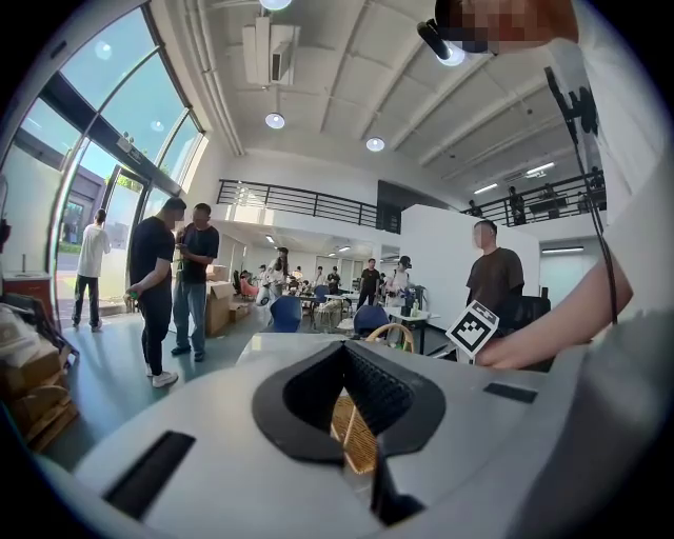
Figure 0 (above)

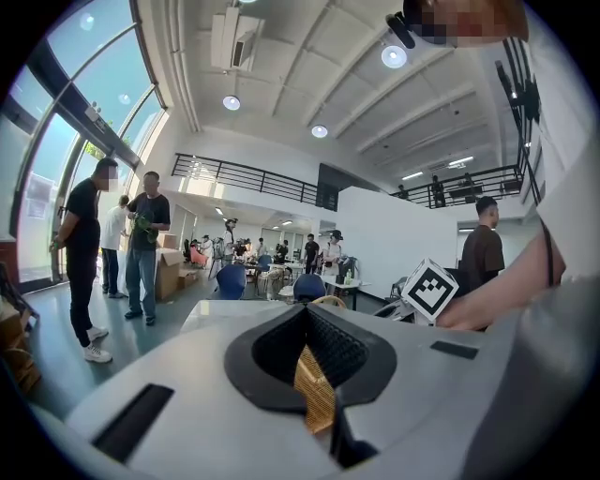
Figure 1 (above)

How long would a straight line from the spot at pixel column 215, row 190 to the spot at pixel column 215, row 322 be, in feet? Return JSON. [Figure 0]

{"answer_ft": 12.8}

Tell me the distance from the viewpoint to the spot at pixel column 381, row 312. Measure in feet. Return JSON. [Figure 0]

{"answer_ft": 6.3}

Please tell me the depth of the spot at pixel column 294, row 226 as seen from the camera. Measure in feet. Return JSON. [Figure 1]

{"answer_ft": 22.4}

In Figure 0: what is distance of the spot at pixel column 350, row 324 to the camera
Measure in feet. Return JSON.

{"answer_ft": 7.0}

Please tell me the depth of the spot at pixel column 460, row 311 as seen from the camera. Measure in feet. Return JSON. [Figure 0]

{"answer_ft": 9.8}

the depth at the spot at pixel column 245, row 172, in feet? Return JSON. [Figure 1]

{"answer_ft": 14.2}

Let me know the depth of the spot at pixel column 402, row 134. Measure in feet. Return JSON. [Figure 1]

{"answer_ft": 14.1}

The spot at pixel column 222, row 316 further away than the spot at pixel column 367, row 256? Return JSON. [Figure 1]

{"answer": false}

